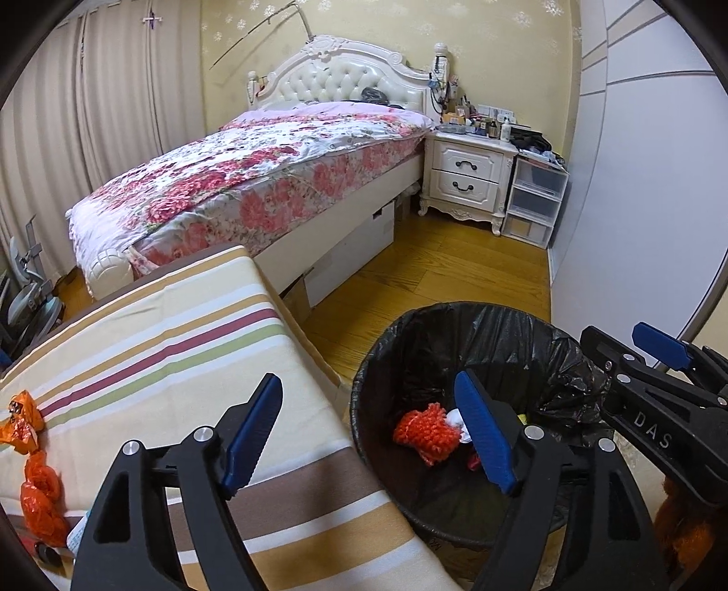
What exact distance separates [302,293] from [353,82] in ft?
5.634

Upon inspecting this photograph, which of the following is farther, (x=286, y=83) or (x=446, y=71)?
(x=286, y=83)

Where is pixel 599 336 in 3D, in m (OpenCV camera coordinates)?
(0.130, 0.017, 0.116)

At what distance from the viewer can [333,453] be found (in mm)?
132

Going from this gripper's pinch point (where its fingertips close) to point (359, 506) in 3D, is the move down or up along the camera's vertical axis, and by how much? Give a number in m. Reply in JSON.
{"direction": "down", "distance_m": 0.063}

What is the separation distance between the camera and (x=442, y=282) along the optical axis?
1226 mm

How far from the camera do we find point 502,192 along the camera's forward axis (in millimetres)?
1368

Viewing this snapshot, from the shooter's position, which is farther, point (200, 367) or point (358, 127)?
point (358, 127)

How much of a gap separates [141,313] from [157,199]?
15.62 inches

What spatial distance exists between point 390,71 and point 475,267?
4.929 feet

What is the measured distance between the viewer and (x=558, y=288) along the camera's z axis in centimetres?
104.2

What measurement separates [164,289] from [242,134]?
4.991ft

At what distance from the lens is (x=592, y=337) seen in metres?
0.122

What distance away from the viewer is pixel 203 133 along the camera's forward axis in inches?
86.69

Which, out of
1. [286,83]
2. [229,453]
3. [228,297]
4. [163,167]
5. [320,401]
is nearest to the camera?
[229,453]

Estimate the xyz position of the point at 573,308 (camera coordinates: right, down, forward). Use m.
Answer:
(0.719, 0.009, 0.787)

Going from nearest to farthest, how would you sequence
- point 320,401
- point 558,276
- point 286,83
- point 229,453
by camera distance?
point 229,453, point 320,401, point 558,276, point 286,83

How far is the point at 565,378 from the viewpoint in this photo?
0.247 meters

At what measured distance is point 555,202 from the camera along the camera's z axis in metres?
1.262

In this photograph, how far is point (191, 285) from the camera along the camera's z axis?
23.9 centimetres

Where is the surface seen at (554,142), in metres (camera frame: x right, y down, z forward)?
(1.240, -1.083, 1.303)

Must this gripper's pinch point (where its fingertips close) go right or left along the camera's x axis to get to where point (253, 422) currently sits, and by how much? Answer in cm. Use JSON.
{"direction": "left", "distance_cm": 3.8}

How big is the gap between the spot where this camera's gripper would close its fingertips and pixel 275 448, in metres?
0.066

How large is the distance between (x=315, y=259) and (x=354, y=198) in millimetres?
294

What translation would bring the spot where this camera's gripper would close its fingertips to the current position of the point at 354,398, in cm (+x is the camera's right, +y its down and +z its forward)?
(-1.2, 4.5, 10.1)

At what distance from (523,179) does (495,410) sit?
166.4 centimetres

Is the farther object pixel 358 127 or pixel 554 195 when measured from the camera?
pixel 554 195
